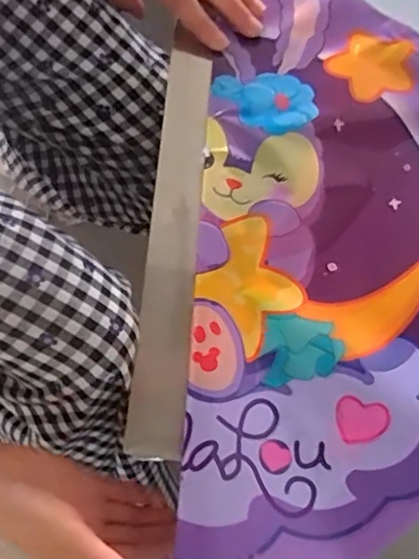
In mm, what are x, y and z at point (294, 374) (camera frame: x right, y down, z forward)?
(54, 62, 386)

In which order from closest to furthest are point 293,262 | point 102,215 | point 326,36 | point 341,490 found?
1. point 341,490
2. point 293,262
3. point 326,36
4. point 102,215

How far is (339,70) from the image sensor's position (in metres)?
0.46

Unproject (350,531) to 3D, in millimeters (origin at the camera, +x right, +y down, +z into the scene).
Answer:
(85, 155, 360)

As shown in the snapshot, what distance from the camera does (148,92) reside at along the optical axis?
0.47 meters

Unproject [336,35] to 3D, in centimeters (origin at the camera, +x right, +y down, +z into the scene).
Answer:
(9.2, -18.0, 47.8)

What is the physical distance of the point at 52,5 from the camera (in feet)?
1.44

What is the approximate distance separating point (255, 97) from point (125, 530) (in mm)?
323

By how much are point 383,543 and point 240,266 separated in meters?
0.20

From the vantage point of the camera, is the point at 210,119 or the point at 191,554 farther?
the point at 210,119

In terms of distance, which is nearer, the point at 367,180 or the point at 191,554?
the point at 191,554

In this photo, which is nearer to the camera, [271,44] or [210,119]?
[210,119]

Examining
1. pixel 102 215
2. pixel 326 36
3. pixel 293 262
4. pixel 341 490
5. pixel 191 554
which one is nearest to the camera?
pixel 191 554

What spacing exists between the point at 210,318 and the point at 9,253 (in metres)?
0.13

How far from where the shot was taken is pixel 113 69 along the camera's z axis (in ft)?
1.50

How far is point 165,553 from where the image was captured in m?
0.40

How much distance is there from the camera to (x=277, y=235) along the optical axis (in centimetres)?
41.9

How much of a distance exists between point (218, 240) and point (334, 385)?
122 mm

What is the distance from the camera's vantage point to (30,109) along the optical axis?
1.522ft

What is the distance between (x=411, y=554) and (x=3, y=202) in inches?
27.67

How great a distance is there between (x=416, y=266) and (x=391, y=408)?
0.10 m

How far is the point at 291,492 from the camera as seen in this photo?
362 mm

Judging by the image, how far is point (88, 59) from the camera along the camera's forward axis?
0.45 meters
